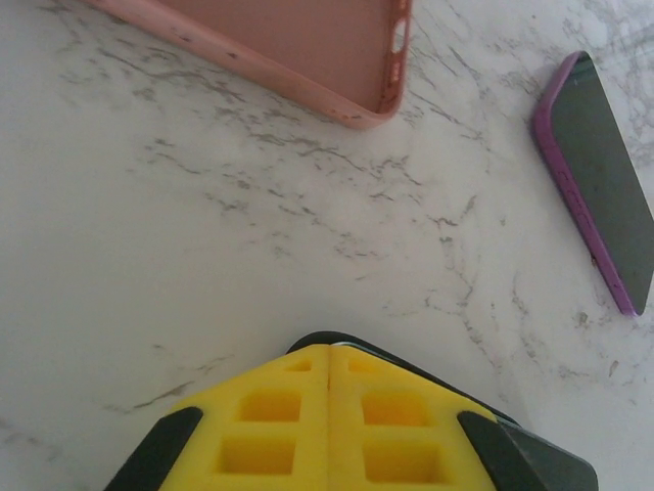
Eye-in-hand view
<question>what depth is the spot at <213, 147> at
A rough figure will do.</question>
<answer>4in</answer>
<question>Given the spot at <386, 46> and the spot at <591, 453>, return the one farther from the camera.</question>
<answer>the spot at <591, 453></answer>
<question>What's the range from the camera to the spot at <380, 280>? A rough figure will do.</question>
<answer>5in</answer>
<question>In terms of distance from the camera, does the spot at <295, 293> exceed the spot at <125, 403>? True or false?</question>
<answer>true</answer>
